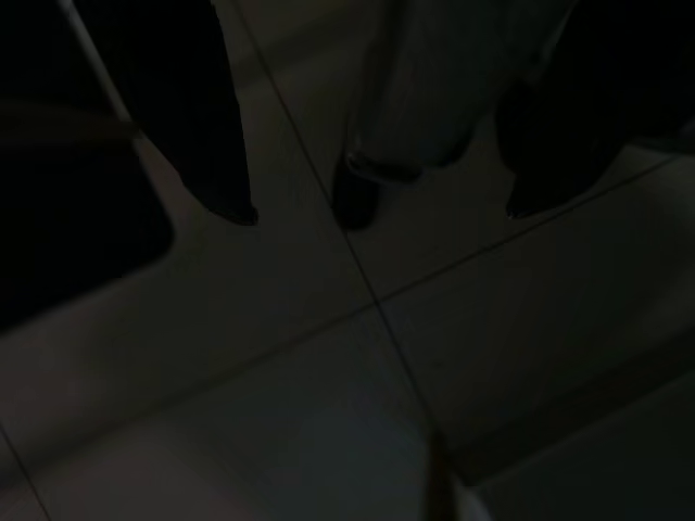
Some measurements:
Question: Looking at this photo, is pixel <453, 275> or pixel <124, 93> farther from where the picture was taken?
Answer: pixel <453, 275>

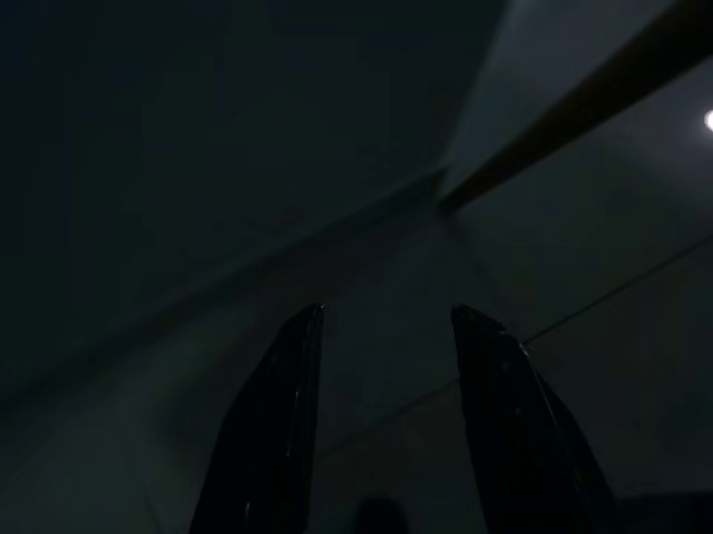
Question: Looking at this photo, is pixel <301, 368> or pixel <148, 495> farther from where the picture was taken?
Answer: pixel <148, 495>

